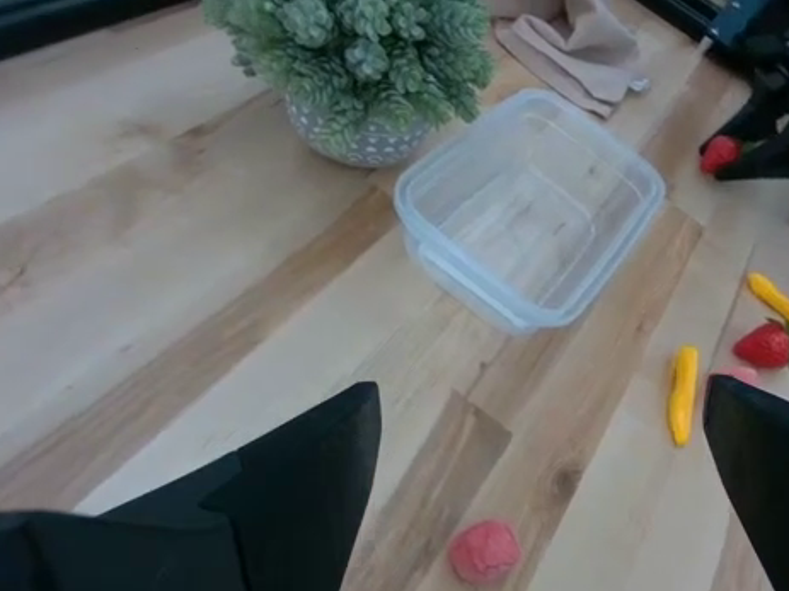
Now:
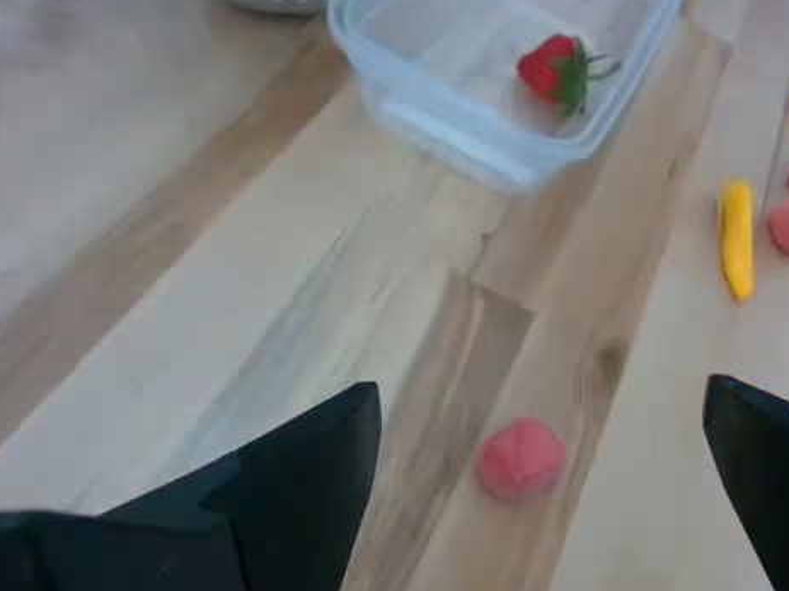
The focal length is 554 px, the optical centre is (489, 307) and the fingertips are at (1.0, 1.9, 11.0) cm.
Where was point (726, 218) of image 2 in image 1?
[676, 376]
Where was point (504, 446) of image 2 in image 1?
[474, 539]
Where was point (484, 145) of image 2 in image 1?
[490, 297]
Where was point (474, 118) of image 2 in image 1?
[481, 279]
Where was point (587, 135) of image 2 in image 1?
[568, 307]
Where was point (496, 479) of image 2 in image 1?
[464, 565]
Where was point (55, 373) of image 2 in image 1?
[153, 429]
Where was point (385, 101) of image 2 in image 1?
[421, 247]
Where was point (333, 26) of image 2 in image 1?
[396, 196]
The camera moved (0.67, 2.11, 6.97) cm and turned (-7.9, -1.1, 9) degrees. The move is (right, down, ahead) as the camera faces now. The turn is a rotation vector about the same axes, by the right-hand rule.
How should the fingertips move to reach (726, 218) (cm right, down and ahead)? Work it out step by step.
In image 1: (676, 376)
Lens distortion: small
With the camera's turn undone = (676, 376) rotated by (7.9, 1.1, -9) degrees = (690, 269)
Disparity in y = 269 - 218 = 51 px
Pixels from centre = 269 - 307 = -38 px
Depth = (focal length * move down - pixels from centre * move ahead) / disparity = (554 * 2.11 - (-38) * 6.97) / 51 = (1168.94 - (-264.86)) / 51 = 1433.8 / 51 = 28.1 cm
Right of the camera = (x - centre x) * depth / focal length = (726 - 489) * 28.1 / 554 = 12.0 cm
Down from the camera = (y - centre y) * depth / focal length = (218 - 307) * 28.1 / 554 = -4.5 cm
From the fingertips = (right, down, depth) - fingertips = (12.0, -4.5, 28.1) - (1.0, 1.9, 11.0) = (11.0, -6.4, 17.1) cm
Would closing now pinch that exact spot? no
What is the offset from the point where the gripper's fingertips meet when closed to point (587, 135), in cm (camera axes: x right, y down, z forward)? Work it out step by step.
In image 1: (568, 307)
Lens distortion: small
With the camera's turn undone = (568, 307) rotated by (7.9, 1.1, -9) degrees = (573, 217)
Disparity in y = 217 - 135 = 82 px
Pixels from centre = 217 - 307 = -90 px
Depth = (focal length * move down - pixels from centre * move ahead) / disparity = (554 * 2.11 - (-90) * 6.97) / 82 = (1168.94 - (-627.3)) / 82 = 1796.24 / 82 = 21.9 cm
Right of the camera = (x - centre x) * depth / focal length = (587 - 489) * 21.9 / 554 = 3.9 cm
Down from the camera = (y - centre y) * depth / focal length = (135 - 307) * 21.9 / 554 = -6.8 cm
From the fingertips = (right, down, depth) - fingertips = (3.9, -6.8, 21.9) - (1.0, 1.9, 11.0) = (2.9, -8.7, 10.9) cm
Would closing now pinch that exact spot? no
